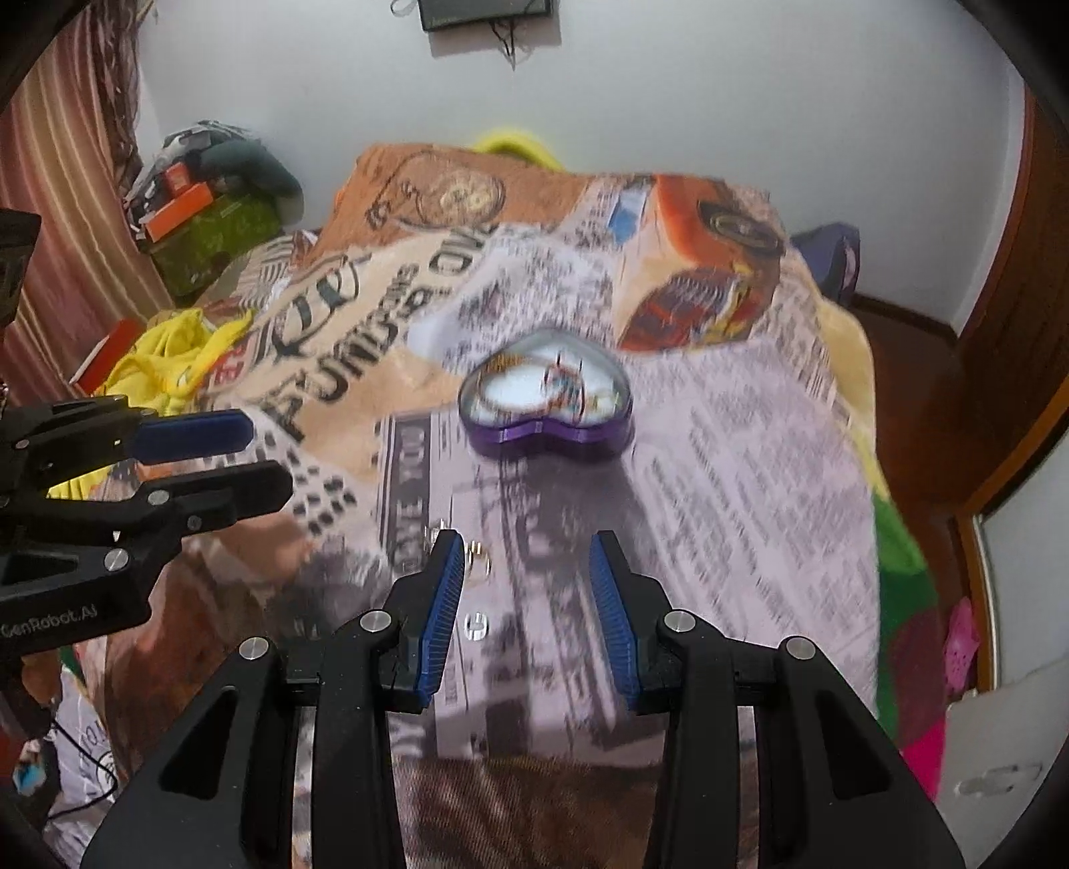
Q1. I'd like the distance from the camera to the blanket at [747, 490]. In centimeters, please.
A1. ~20.2 centimeters.

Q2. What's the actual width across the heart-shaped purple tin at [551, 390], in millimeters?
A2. ~99 millimeters.

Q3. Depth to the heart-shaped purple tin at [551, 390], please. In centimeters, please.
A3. ~24.2 centimeters.

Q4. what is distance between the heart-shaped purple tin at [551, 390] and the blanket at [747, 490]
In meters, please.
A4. ~0.128 meters.

